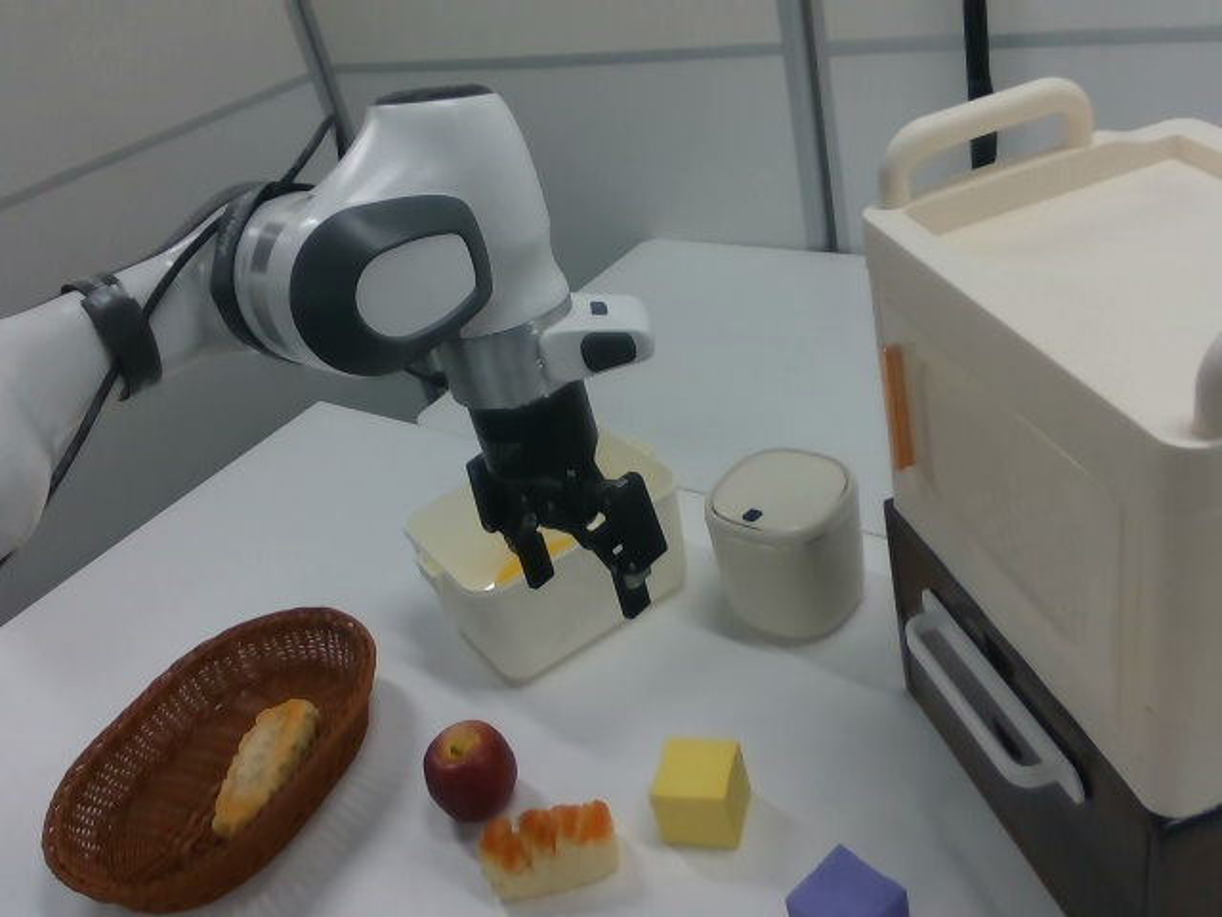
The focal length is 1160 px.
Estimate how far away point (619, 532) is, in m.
0.715
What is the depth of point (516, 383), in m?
0.676
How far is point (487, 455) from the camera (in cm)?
72.4
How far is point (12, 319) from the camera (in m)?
0.580
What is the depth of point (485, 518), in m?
0.811
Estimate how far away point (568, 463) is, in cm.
71.3
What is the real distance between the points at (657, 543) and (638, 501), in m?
0.033
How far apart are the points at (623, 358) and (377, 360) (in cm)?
15.4
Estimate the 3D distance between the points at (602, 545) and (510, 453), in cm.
8.5
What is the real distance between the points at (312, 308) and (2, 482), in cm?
16.4
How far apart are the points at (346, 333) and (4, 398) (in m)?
0.158
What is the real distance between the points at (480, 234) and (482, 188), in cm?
2.4
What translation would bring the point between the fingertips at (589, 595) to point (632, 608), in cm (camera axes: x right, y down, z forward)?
2.9, 0.4, -4.0
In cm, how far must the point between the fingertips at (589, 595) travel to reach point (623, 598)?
5.1
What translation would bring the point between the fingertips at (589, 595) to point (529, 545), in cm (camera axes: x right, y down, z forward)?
-4.2, -3.3, 1.2
